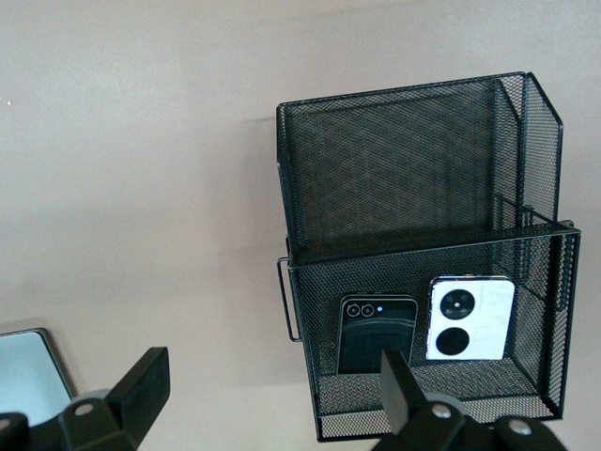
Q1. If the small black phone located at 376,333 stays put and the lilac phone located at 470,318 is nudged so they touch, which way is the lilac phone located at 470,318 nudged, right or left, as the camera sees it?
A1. left

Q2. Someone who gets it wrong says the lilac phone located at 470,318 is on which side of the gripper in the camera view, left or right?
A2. left

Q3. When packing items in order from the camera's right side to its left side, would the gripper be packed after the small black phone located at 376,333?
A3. yes

